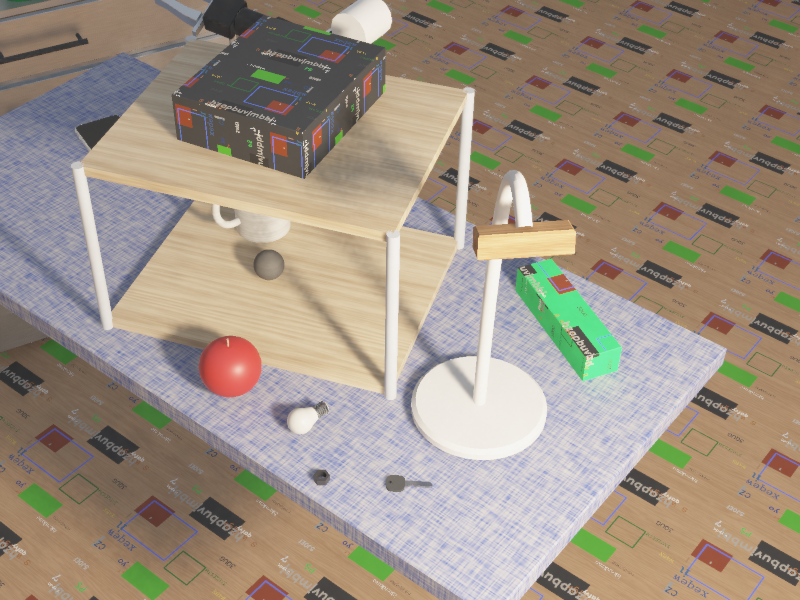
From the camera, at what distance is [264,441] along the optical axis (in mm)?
1411

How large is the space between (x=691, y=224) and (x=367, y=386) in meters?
1.702

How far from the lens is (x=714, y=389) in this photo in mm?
2564

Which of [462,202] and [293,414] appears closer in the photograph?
[293,414]

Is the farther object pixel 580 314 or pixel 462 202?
pixel 462 202

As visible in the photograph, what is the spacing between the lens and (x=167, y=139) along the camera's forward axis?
142.6 cm

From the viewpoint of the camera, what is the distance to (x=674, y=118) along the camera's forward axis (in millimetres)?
3318

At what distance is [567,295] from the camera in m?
1.546

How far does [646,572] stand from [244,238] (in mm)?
1030

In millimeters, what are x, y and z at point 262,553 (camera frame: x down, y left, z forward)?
(458, 248, 2234)

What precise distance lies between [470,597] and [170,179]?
0.556 meters

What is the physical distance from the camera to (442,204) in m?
3.017

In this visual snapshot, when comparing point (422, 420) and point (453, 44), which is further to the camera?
point (453, 44)

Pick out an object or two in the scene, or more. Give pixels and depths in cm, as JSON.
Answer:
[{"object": "box", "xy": [568, 320], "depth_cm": 151.2}, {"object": "ball", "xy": [268, 264], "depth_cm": 157.3}]

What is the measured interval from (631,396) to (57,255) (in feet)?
2.538

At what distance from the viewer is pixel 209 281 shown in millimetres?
1597

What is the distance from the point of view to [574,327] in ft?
4.930

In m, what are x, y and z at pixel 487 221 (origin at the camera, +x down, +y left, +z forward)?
(-0.189, -0.210, 2.970)
